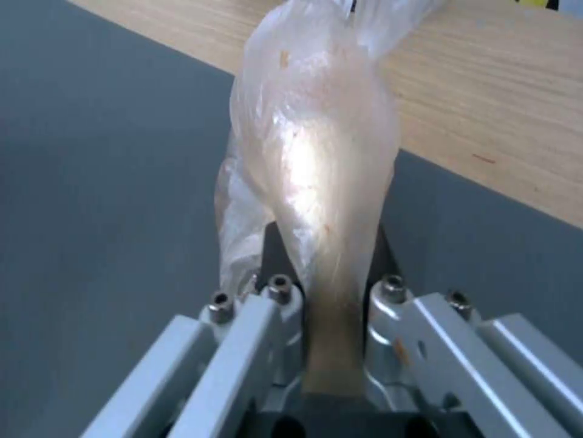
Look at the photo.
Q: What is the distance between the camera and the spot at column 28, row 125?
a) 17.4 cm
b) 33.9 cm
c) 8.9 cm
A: a
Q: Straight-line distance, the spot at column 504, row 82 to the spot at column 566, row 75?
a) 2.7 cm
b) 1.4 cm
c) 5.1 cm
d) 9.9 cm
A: c
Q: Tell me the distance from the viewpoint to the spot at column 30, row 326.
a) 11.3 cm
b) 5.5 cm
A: a
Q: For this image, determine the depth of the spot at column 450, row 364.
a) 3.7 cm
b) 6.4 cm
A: b
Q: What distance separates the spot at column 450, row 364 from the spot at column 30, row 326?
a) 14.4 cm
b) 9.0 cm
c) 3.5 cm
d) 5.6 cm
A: a
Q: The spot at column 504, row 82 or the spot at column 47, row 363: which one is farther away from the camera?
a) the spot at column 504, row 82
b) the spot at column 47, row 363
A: a
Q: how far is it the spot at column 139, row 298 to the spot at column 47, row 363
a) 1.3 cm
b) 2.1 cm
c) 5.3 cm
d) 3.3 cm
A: d
